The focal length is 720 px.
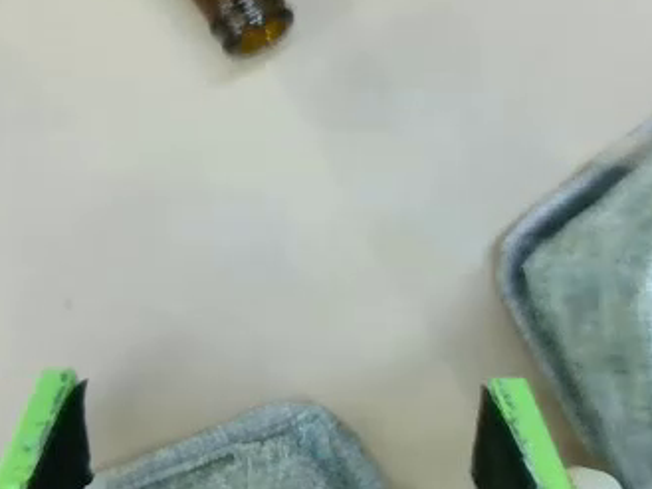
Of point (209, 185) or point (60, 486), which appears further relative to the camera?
point (209, 185)

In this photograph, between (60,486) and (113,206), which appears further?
(113,206)

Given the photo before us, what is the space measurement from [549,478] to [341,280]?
0.492 feet

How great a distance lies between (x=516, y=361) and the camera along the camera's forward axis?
0.250 metres

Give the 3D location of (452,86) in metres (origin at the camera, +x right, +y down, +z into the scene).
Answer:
(0.047, -0.057, 0.253)

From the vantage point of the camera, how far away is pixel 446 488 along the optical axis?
0.814 ft

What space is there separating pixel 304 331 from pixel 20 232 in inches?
4.41

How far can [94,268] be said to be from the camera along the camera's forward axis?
25.2cm

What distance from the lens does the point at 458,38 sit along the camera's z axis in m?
0.254

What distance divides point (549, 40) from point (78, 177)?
0.183 m

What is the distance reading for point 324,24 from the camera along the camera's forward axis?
0.835ft

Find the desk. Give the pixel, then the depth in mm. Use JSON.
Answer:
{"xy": [195, 185], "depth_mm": 253}

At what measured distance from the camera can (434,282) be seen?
251 millimetres

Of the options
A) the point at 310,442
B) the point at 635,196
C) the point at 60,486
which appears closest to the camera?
the point at 60,486

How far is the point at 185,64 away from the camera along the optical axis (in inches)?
10.02

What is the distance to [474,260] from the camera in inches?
9.89

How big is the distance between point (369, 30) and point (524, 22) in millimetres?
59

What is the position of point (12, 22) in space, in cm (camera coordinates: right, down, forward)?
(-12.3, -8.8, 25.6)
